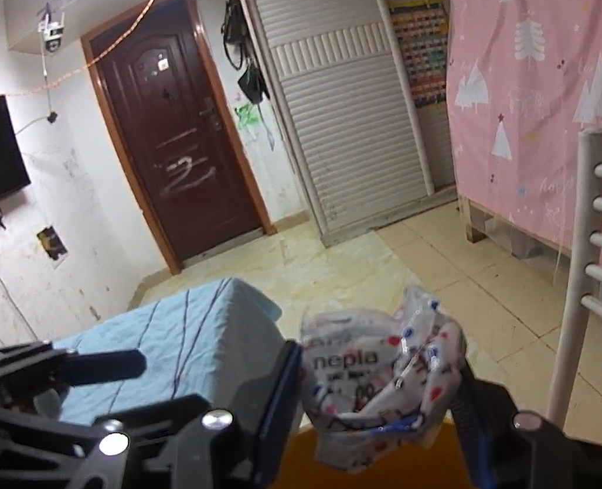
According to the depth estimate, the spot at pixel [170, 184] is 2.59 metres from the camera.
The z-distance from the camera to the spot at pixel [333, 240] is 2.21 metres.
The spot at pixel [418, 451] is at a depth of 0.30 metres.
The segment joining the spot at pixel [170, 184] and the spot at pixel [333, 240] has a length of 1.33 metres.
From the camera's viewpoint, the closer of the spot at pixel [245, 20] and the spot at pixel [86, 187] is the spot at pixel [245, 20].
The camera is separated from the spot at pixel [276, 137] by 2.51 metres.
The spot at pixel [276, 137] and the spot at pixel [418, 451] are 2.43 metres apart.
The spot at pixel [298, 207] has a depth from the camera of 2.75 metres.
